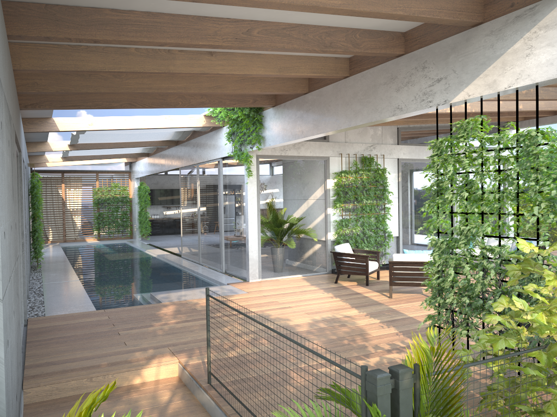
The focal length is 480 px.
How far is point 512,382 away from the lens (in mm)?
3049

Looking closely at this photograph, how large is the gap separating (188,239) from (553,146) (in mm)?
11097

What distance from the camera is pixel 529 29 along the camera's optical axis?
424cm

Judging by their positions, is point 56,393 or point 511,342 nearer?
point 511,342

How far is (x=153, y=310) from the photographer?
24.9 ft

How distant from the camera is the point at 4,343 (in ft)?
8.13

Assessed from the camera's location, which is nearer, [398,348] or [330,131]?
[398,348]

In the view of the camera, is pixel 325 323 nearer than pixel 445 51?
No

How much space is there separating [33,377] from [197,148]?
8785 mm

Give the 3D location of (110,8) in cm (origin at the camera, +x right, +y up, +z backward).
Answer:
(-146, 175, -421)

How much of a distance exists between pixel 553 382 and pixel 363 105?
4252 millimetres

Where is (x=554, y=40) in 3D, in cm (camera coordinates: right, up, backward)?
(231, 141, -404)

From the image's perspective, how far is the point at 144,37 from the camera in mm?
4342

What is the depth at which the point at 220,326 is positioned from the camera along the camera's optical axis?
6.61 metres

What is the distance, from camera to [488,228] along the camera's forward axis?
469 centimetres

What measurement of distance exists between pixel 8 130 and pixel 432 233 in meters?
4.31

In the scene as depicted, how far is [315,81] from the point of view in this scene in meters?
7.51

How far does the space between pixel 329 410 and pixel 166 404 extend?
7.83 feet

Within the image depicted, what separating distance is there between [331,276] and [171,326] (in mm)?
4739

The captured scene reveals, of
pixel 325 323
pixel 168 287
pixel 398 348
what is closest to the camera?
pixel 398 348

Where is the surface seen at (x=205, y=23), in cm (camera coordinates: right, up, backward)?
(-69, 177, -460)

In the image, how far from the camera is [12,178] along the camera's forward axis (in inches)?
157

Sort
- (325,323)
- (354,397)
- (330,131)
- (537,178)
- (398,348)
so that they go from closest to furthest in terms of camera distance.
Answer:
(354,397) < (537,178) < (398,348) < (325,323) < (330,131)
